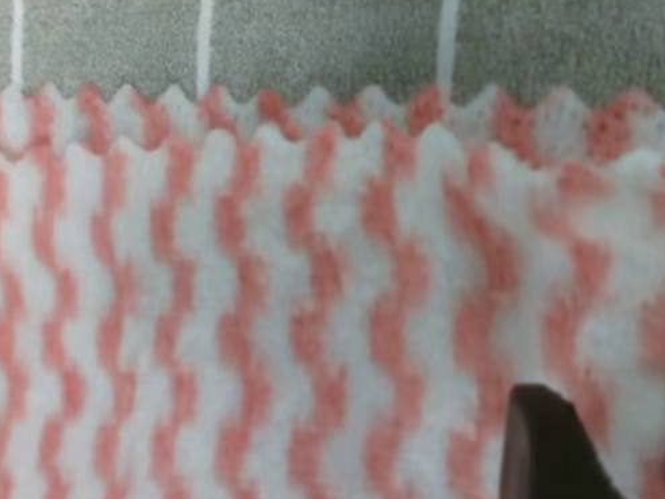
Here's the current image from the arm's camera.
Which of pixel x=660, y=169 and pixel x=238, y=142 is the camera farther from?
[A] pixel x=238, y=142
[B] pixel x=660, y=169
[A]
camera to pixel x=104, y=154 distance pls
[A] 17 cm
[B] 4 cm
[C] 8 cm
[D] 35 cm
[A]
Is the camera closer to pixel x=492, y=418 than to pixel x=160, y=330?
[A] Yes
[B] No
[A]
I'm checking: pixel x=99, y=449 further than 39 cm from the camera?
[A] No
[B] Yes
[A]
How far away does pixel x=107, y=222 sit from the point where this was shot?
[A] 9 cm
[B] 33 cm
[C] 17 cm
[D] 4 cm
[C]
